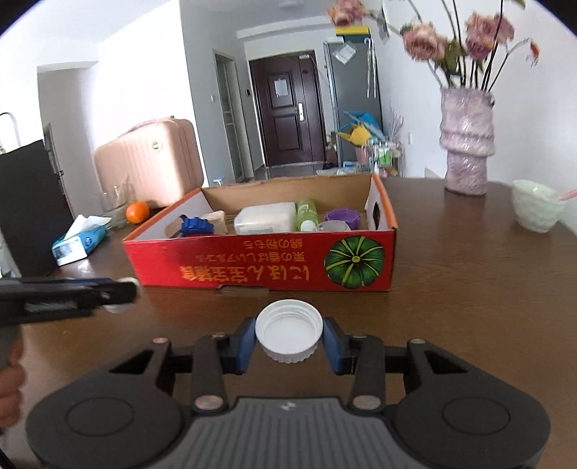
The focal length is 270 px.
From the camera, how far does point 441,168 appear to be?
111.9cm

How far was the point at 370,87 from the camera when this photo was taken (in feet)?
7.877

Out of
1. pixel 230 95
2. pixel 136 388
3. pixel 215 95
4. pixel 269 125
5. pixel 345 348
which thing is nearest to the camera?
pixel 136 388

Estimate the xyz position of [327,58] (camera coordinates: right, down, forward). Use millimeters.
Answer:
(412, -2213, 2308)

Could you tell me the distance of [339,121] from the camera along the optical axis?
2695 mm

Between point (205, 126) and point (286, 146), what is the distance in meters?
2.147

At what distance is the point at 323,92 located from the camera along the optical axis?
3.928m

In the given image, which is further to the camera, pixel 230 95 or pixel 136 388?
pixel 230 95

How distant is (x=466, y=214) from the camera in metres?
0.400

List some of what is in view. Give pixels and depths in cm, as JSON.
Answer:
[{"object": "red cardboard box", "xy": [267, 265], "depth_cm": 27.0}, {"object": "green bottle", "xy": [307, 213], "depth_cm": 38.8}, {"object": "white ribbed bottle cap", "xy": [289, 334], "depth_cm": 12.6}]

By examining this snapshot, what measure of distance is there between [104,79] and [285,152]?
3.330m

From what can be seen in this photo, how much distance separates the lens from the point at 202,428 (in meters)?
0.046

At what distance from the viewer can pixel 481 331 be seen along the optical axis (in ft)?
0.625

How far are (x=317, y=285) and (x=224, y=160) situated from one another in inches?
133.49

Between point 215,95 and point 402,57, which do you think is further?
point 215,95

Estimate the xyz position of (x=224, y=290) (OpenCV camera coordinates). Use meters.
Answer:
(-0.076, 0.035, 0.302)

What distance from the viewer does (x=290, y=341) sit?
0.403ft

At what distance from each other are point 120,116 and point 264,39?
284.9 cm
